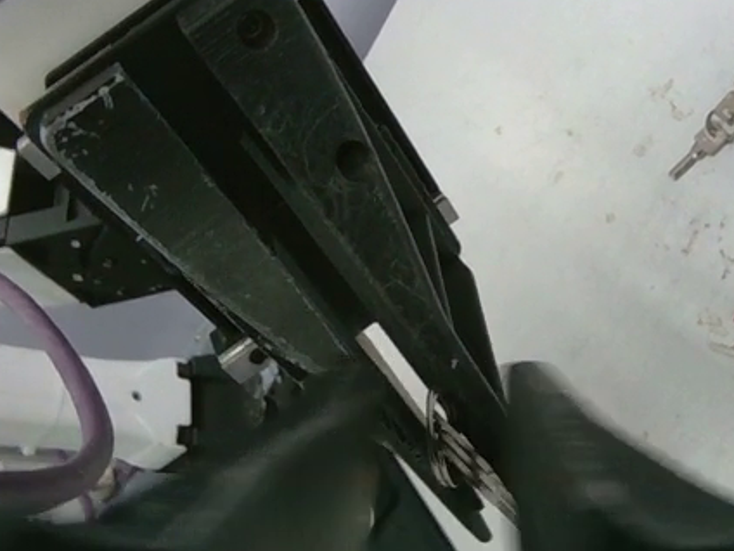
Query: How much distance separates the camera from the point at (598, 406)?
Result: 443 mm
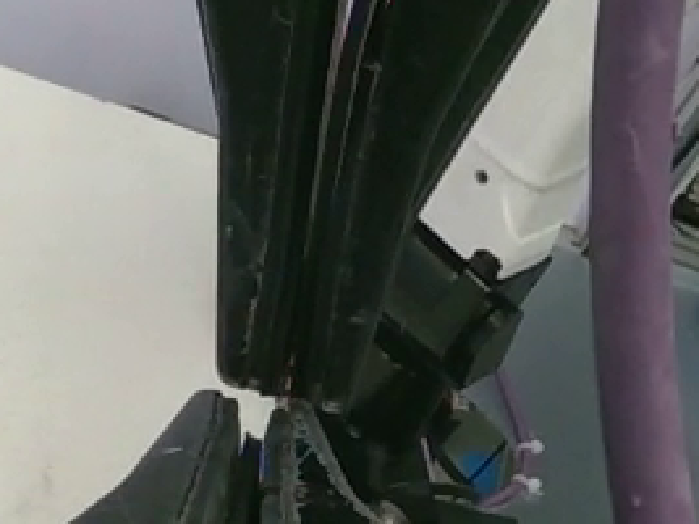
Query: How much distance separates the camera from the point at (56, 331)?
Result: 574 mm
